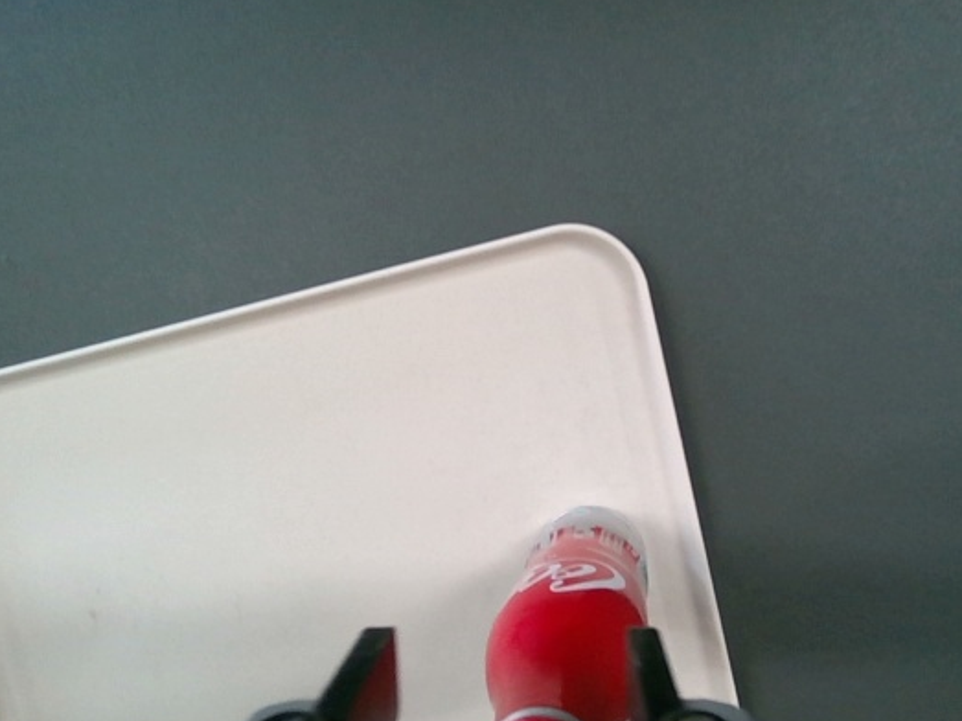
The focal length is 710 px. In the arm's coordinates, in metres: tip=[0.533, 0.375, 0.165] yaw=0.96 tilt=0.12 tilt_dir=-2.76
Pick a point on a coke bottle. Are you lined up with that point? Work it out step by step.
Coke bottle: at (565, 637)
Spot straight below the gripper: (541, 562)
Offset right in the picture ≈ 0.010 m
Offset up in the picture ≈ -0.010 m
Picture right, in the arm's axes = (cos(yaw), sin(yaw)) = (cos(0.96), sin(0.96)) = (0.574, 0.819)
Picture up, in the arm's axes = (-sin(yaw), cos(yaw)) = (-0.819, 0.574)
Move = offset right * picture right + offset up * picture up = 0.010 * (0.574, 0.819) + (-0.010) * (-0.819, 0.574) = (0.014, 0.002) m
Target = tip + move = (0.533, 0.375) + (0.014, 0.002) = (0.547, 0.377) m
Distance to move = sqrt(0.014^2 + 0.002^2) = 0.014 m
Lined up (within 0.02 m)? 0.014 < 0.02, so yes
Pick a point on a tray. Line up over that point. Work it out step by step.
Tray: at (280, 492)
Spot straight below the gripper: (541, 562)
Offset right in the picture ≈ -0.133 m
Offset up in the picture ≈ 0.009 m
Picture right, in the arm's axes = (cos(yaw), sin(yaw)) = (cos(0.96), sin(0.96)) = (0.574, 0.819)
Picture up, in the arm's axes = (-sin(yaw), cos(yaw)) = (-0.819, 0.574)
Move = offset right * picture right + offset up * picture up = -0.133 * (0.574, 0.819) + 0.009 * (-0.819, 0.574) = (-0.084, -0.104) m
Target = tip + move = (0.533, 0.375) + (-0.084, -0.104) = (0.449, 0.271) m
Distance to move = sqrt((-0.084)^2 + (-0.104)^2) = 0.134 m
Lined up before moving (within 0.02 m)? 0.134 >= 0.02, so no
